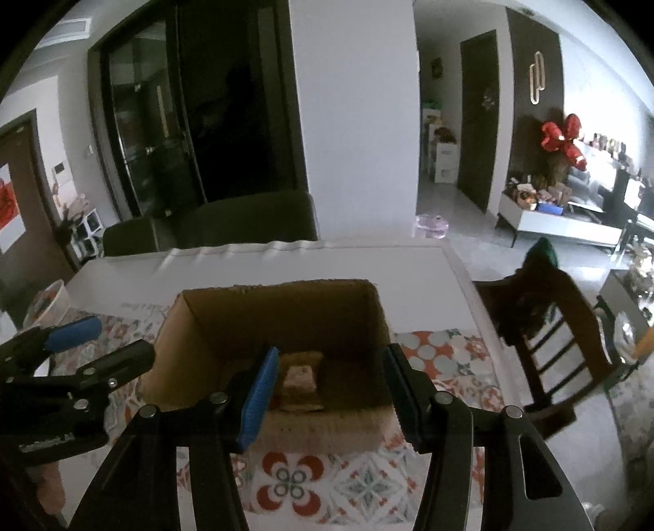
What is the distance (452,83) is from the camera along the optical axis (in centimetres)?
230.7

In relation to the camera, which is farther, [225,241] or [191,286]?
[225,241]

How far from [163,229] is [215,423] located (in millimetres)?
2044

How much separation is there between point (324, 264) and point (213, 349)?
0.300m

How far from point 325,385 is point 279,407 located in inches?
2.84

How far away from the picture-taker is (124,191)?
4.456ft

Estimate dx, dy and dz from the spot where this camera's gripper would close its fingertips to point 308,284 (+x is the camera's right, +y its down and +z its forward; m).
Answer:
(-0.025, -0.033, 0.136)

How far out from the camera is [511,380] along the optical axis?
0.930 feet

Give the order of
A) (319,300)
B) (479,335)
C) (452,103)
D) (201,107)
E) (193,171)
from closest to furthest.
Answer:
(319,300) < (479,335) < (201,107) < (193,171) < (452,103)

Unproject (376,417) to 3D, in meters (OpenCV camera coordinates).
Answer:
(0.031, 0.092, 0.151)

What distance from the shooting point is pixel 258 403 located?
82 millimetres

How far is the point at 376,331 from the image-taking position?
0.811ft

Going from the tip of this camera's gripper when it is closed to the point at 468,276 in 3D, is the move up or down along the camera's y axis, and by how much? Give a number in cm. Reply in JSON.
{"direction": "up", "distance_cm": 4.7}

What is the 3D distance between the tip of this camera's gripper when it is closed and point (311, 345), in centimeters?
20.0

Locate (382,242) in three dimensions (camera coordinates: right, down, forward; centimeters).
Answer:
(12.6, -9.5, 59.8)

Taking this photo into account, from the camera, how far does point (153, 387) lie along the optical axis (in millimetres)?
185

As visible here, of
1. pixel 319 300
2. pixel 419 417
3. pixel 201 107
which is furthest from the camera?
pixel 201 107

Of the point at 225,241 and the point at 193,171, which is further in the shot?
the point at 193,171

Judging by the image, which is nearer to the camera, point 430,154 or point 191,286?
point 191,286

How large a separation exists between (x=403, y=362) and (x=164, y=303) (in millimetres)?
563

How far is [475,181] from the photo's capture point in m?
2.437

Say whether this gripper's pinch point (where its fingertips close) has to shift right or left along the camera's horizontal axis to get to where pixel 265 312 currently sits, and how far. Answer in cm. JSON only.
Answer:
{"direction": "left", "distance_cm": 7.7}

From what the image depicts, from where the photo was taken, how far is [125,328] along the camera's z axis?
1.403ft

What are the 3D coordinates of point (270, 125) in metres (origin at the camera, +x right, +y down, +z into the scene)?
(-0.342, -0.884, 1.199)

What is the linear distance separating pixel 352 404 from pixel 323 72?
4.207 feet

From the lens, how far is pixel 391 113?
1.000 m

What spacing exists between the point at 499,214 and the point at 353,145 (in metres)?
1.722
